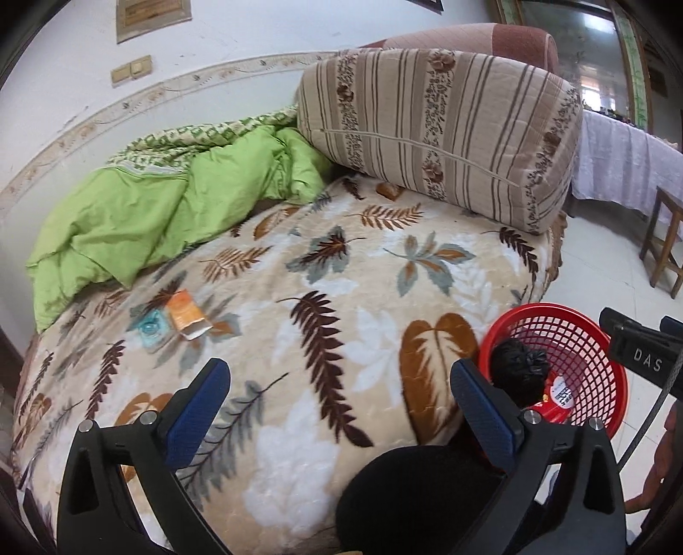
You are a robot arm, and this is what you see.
From the viewpoint, the green quilt @ (141,222) is farther than the leaf-print blanket @ (341,308) by approximately 17.2cm.
The segment joining the orange packet @ (185,314) and the green quilt @ (141,222) has a length of 37.0cm.
The orange packet @ (185,314) sits 35.9cm from the camera.
Between the spot at (164,398) and the spot at (404,123), the lens is nearest to the spot at (164,398).
Of the spot at (342,416) and the spot at (444,306), the camera is closer to the spot at (342,416).
